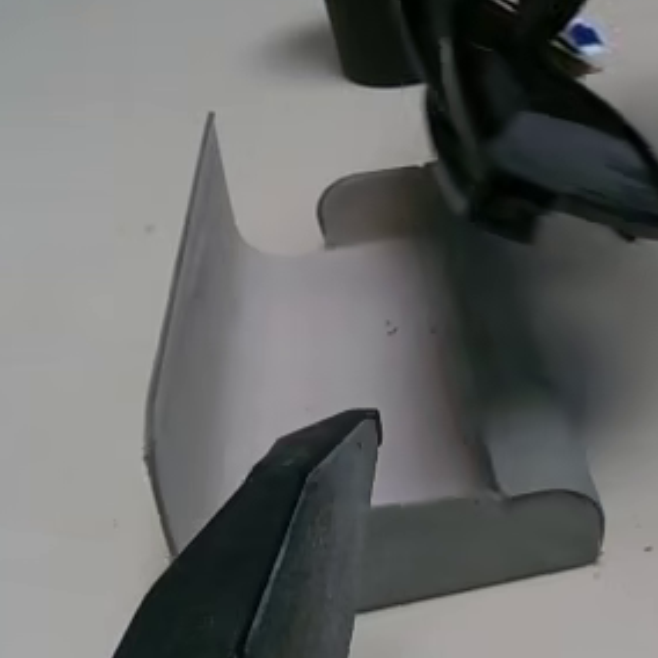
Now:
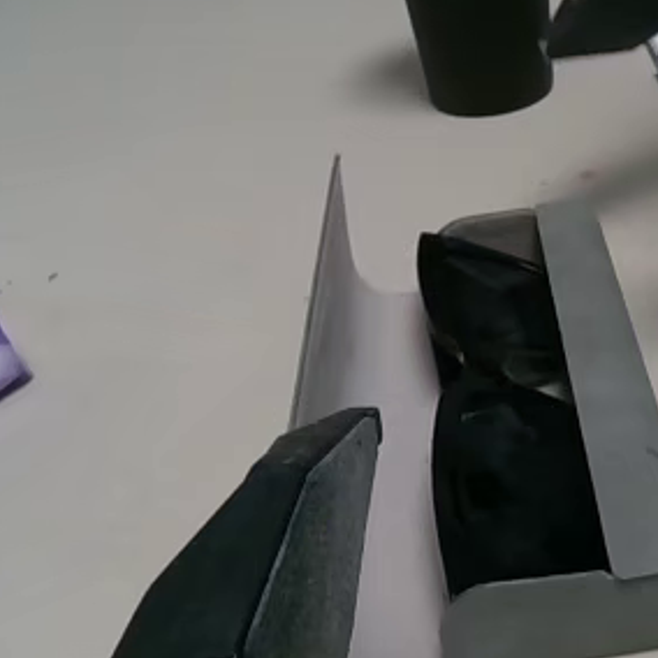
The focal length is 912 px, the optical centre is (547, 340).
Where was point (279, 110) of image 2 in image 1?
[185, 79]
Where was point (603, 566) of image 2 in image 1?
[489, 483]
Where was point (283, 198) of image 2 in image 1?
[186, 162]
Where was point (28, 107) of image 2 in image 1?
out of view
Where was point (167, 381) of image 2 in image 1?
[58, 335]
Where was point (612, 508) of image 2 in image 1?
[500, 433]
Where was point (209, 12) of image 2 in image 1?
out of view
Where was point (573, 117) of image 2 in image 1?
hidden
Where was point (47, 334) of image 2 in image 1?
out of view
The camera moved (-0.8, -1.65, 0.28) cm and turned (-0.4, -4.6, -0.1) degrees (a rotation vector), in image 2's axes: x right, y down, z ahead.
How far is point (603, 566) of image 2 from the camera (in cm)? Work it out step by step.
Same point in image 1: (489, 483)
Lens distortion: small
Corrected for the turn = (489, 483) rotated by (0.4, 4.6, 0.1) degrees = (562, 476)
Shift in y = 476 - 566 = -90 px
Pixels from centre = 476 - 340 = 136 px
Depth = (focal length * move down - pixels from centre * move ahead) / shift = (912 * (-1.65) - 136 * 0.28) / (-90) = (-1504.8 - 38.08) / (-90) = -1542.88 / (-90) = 17.1 cm
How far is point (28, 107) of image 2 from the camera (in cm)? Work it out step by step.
Same point in image 1: out of view, so can't triangulate
Depth by eye: about 49.1 cm
